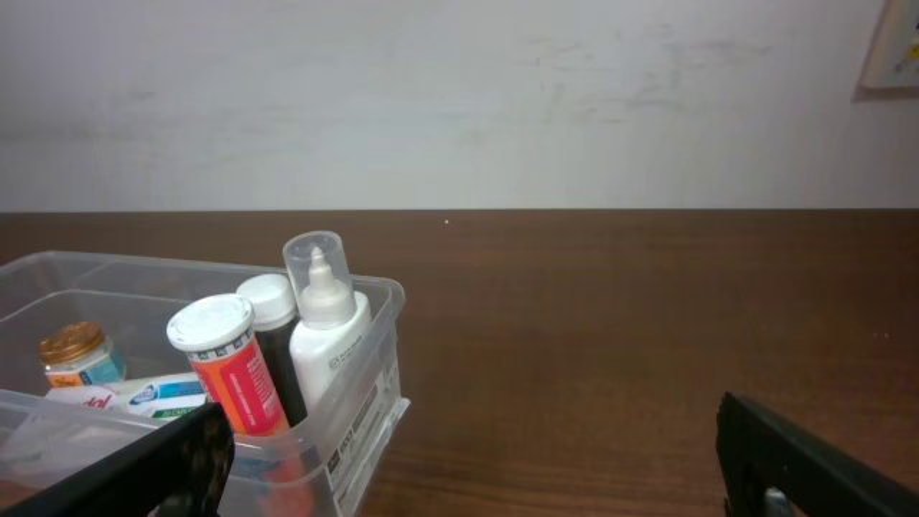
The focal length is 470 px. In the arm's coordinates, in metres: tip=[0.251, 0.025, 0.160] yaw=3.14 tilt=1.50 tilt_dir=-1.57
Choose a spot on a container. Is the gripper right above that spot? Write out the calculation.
Container: at (81, 358)
Spot straight below the gripper: below the image
Error right in the image ≈ -0.285 m
Error up in the image ≈ 0.194 m
Image right, in the arm's axes = (cos(yaw), sin(yaw)) = (cos(3.14), sin(3.14)) = (-1.000, 0.002)
Image up, in the arm's axes = (-sin(yaw), cos(yaw)) = (-0.002, -1.000)
Move = error right × image right + error up × image up = -0.285 × (-1.000, 0.002) + 0.194 × (-0.002, -1.000) = (0.285, -0.195) m
New position = tip + move = (0.251, 0.025) + (0.285, -0.195) = (0.536, -0.170) m
Length of the move = √(0.285² + (-0.195)²) = 0.345 m
Lined up (within 0.02 m)? 0.345 ≥ 0.02, so no
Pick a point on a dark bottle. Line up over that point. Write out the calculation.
Dark bottle: at (266, 289)
Spot straight below the gripper: below the image
Error right in the image ≈ -0.109 m
Error up in the image ≈ 0.151 m
Image right, in the arm's axes = (cos(yaw), sin(yaw)) = (cos(3.14), sin(3.14)) = (-1.000, 0.002)
Image up, in the arm's axes = (-sin(yaw), cos(yaw)) = (-0.002, -1.000)
Move = error right × image right + error up × image up = -0.109 × (-1.000, 0.002) + 0.151 × (-0.002, -1.000) = (0.109, -0.151) m
New position = tip + move = (0.251, 0.025) + (0.109, -0.151) = (0.360, -0.126) m
Length of the move = √(0.109² + (-0.151)²) = 0.186 m
Lined up before the move (within 0.02 m)? 0.186 ≥ 0.02, so no
